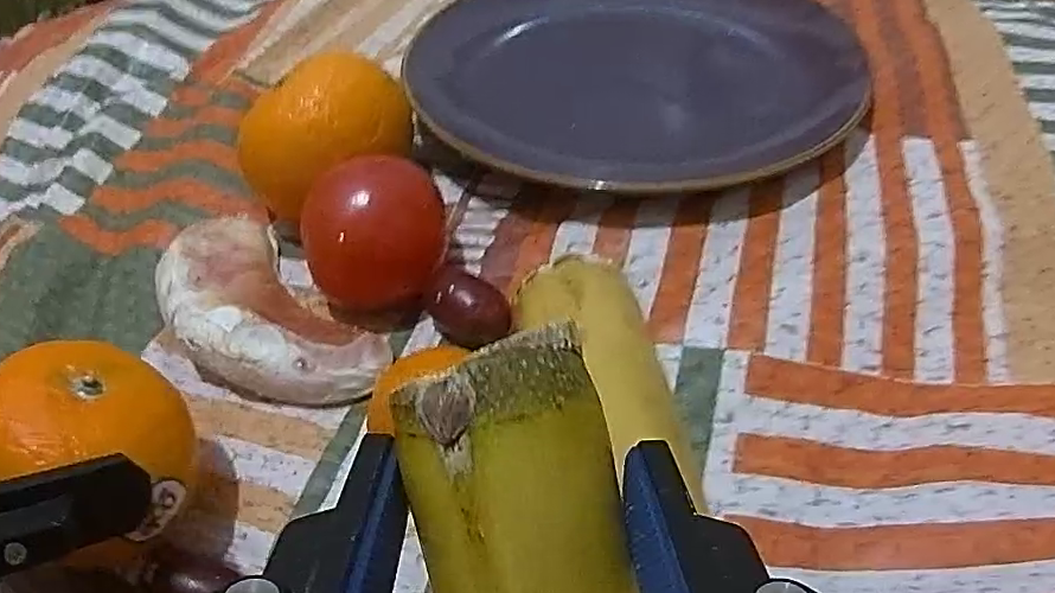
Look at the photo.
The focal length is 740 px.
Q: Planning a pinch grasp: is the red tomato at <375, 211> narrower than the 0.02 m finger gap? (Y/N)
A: N
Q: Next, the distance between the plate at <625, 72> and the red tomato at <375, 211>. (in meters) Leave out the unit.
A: 0.140
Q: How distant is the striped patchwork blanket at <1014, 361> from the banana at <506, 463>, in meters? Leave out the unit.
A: 0.174
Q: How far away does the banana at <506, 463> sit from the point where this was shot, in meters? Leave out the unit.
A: 0.101
